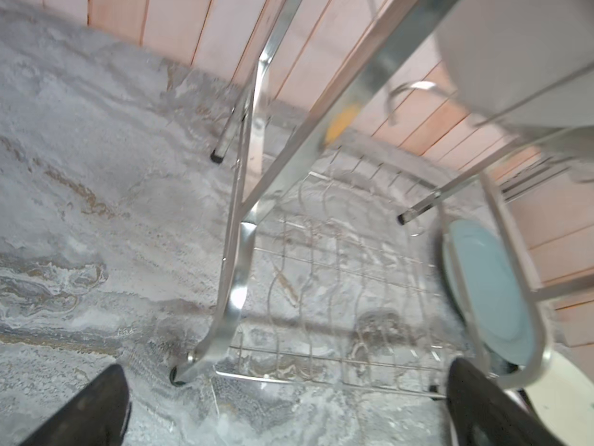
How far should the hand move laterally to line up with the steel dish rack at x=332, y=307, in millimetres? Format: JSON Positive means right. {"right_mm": 59}
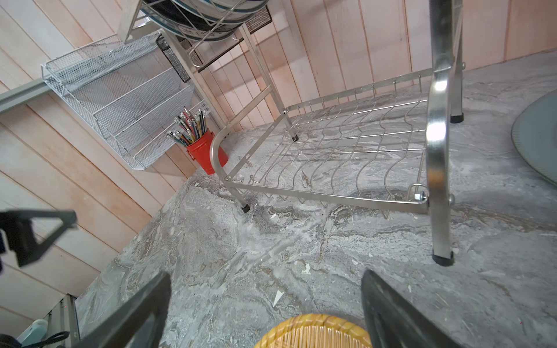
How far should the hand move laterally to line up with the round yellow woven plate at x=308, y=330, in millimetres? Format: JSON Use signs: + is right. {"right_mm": 44}
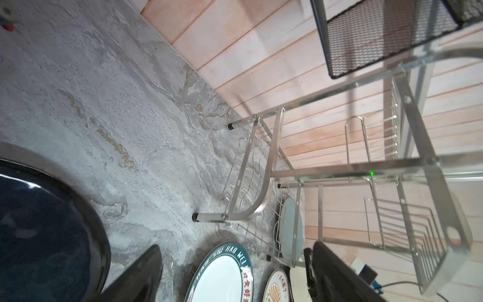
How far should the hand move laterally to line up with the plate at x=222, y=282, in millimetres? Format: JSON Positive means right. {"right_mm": -28}
